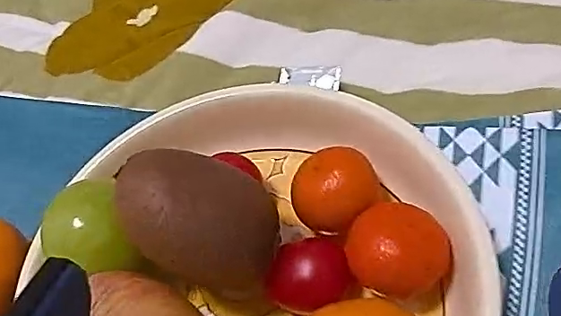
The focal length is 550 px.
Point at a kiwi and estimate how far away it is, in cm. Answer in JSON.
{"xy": [198, 221], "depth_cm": 18.3}
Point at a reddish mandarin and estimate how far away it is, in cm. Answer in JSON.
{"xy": [397, 248], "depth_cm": 18.7}
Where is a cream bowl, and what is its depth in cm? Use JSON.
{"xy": [476, 216], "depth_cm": 19.0}
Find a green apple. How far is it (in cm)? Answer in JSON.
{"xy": [81, 225], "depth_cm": 20.0}
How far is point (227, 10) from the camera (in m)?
0.634
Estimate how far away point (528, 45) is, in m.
0.511
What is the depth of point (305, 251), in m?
0.202
